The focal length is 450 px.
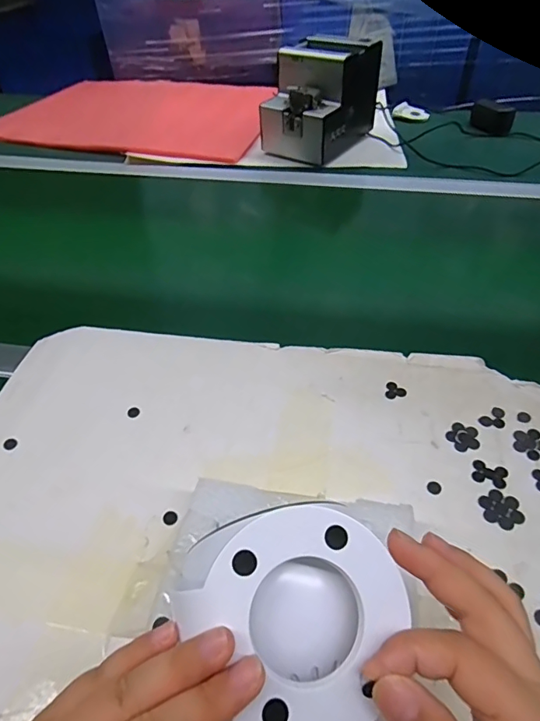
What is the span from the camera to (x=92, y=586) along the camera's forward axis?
299mm

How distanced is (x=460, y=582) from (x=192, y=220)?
118.2cm

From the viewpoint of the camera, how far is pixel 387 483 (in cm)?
34.8

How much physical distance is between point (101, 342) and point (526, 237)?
1244 millimetres

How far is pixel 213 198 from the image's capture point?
3.973ft

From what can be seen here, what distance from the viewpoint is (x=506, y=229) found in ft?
4.114

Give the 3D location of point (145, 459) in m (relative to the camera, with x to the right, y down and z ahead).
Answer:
(-0.101, 0.081, 0.366)

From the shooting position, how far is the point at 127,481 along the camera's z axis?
0.354 meters

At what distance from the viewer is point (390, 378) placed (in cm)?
41.6

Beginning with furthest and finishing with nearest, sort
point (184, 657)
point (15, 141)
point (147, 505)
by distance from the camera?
point (15, 141) > point (147, 505) > point (184, 657)

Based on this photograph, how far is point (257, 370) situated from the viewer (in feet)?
1.402

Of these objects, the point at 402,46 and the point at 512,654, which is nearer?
the point at 512,654

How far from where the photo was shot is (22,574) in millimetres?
309

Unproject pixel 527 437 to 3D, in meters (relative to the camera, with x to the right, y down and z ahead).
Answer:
(0.211, 0.063, 0.370)

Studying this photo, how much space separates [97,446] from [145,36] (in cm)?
104.7

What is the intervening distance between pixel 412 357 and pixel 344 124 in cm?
50.5

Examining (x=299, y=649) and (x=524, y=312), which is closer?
(x=299, y=649)

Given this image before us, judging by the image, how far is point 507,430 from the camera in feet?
1.233

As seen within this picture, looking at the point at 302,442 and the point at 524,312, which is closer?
the point at 302,442

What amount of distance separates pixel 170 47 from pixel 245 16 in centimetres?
19.4

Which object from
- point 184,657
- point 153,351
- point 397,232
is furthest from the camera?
point 397,232

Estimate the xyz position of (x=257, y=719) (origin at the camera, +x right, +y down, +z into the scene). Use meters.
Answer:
(-0.005, 0.134, 0.169)

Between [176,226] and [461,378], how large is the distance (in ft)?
3.248
